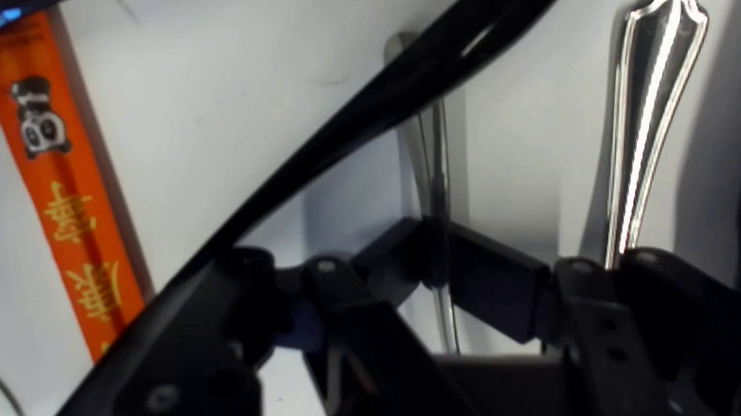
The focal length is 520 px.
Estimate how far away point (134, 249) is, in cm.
17.2
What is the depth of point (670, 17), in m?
0.15
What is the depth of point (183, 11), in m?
0.15
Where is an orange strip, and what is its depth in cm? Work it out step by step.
Position in the image: (19, 60)
Opposite edges: (32, 200), (100, 175)
Size in pixels = √((100 − 32)² + (200 − 175)²) = 72 px
True size ≈ 2.3 cm
Distance = focal length × true size / size in pixels = 520 × 2.3 / 72 = 16.6 cm
